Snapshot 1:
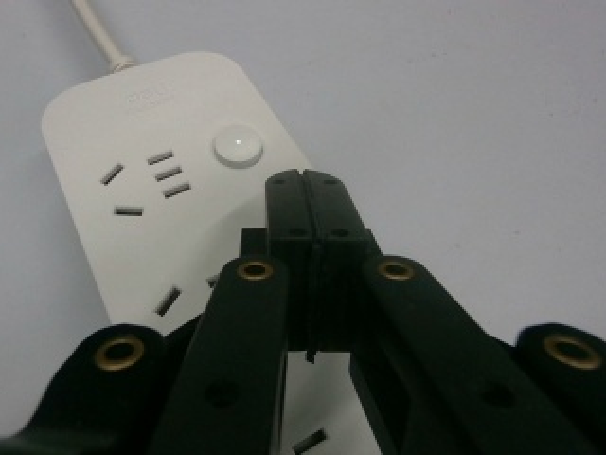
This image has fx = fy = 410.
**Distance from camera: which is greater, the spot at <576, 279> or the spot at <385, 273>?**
The spot at <576, 279>.

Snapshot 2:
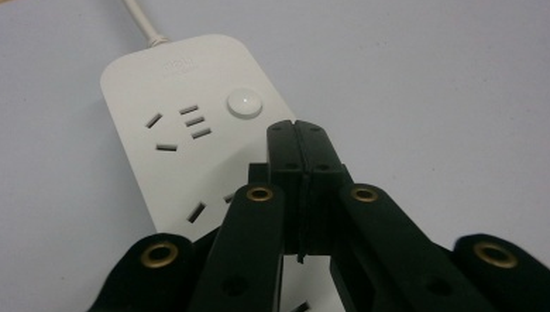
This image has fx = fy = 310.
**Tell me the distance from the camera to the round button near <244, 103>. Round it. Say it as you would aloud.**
Thirteen centimetres.

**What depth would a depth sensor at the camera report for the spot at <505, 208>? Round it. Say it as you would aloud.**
Sixteen centimetres.

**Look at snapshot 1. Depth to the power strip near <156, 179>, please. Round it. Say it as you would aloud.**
Eleven centimetres.

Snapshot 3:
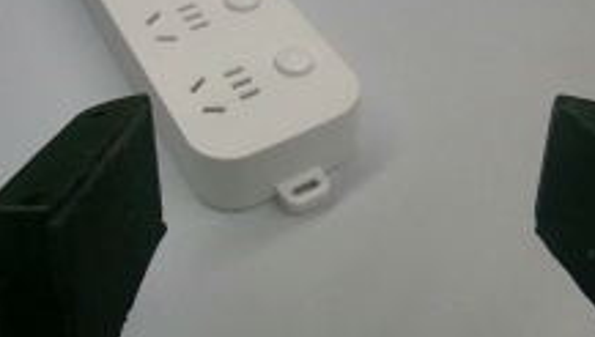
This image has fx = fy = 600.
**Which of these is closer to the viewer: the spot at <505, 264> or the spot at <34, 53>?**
The spot at <505, 264>.

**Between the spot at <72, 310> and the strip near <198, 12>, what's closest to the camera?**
The spot at <72, 310>.

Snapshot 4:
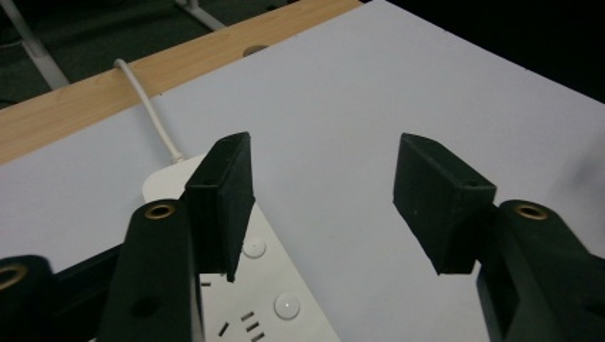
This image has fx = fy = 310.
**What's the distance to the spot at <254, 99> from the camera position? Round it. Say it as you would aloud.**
Thirty-four centimetres.

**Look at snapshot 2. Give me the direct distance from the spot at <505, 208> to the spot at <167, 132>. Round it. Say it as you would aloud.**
Eighteen centimetres.

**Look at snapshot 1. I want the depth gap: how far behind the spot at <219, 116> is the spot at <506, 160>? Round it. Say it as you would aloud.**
Six centimetres.

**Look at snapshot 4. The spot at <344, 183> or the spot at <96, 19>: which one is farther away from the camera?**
The spot at <96, 19>.

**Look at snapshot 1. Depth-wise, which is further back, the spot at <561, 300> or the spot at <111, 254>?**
The spot at <561, 300>.

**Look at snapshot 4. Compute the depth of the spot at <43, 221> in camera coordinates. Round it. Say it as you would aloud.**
Twenty-three centimetres.

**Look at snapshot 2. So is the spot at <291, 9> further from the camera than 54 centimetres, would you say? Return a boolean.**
False

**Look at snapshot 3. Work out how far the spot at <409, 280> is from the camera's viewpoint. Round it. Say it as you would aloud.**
Twenty-one centimetres.

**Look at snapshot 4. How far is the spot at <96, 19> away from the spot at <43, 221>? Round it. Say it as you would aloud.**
One hundred ninety-six centimetres.

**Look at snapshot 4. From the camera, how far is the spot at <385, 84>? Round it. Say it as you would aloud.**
Thirty-eight centimetres.

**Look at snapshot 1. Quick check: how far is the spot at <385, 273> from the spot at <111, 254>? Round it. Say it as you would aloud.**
Seven centimetres.

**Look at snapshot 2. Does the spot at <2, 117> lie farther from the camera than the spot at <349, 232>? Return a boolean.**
True

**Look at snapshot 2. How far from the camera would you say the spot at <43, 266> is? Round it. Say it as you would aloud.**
Twelve centimetres.

